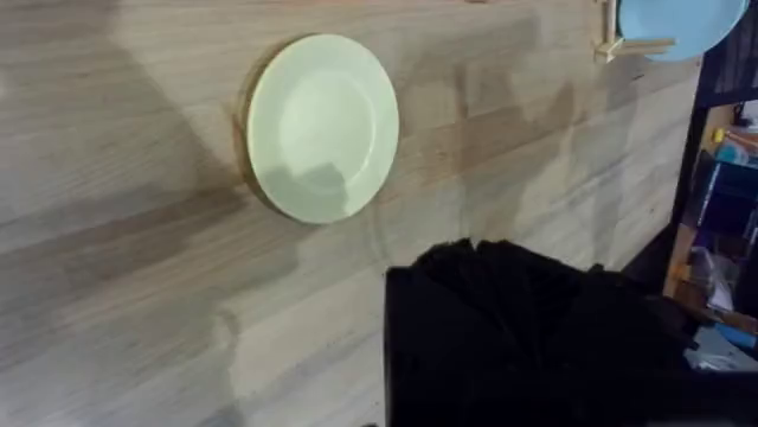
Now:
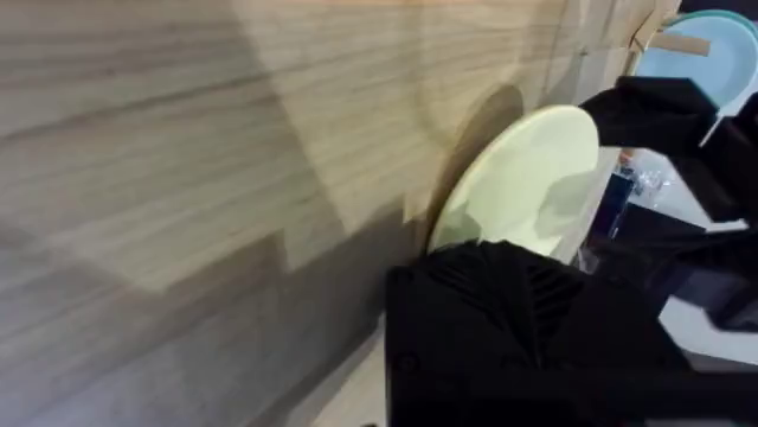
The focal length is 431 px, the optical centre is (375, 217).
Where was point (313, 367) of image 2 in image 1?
[146, 209]
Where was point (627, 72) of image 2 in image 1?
[607, 27]
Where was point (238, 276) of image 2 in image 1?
[38, 114]
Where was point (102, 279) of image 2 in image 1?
out of view
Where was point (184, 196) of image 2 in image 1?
out of view
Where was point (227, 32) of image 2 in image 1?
out of view
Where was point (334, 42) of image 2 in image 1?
out of view
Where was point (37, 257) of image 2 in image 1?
out of view
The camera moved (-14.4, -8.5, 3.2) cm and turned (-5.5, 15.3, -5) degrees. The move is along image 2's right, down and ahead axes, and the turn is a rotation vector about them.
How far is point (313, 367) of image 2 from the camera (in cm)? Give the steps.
Same point in image 1: (146, 209)
Lens distortion: small
With the camera's turn undone = (146, 209) rotated by (5.5, -15.3, 5) degrees = (-30, 131)
Disparity in x = -30 - 313 = -343 px
Pixels from centre = -30 - 375 = -405 px
Depth = (focal length * move right - pixels from centre * move ahead) / disparity = (431 * (-14.4) - (-405) * 3.2) / (-343) = (-6206.4 - (-1296)) / (-343) = -4910.4 / (-343) = 14.3 cm
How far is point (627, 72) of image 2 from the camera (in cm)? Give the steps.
Same point in image 1: (607, 27)
Lens distortion: small
With the camera's turn undone = (607, 27) rotated by (5.5, -15.3, 5) degrees = (497, 14)
Disparity in x = 497 - 627 = -130 px
Pixels from centre = 497 - 375 = 122 px
Depth = (focal length * move right - pixels from centre * move ahead) / disparity = (431 * (-14.4) - 122 * 3.2) / (-130) = (-6206.4 - 390.4) / (-130) = -6596.8 / (-130) = 50.7 cm
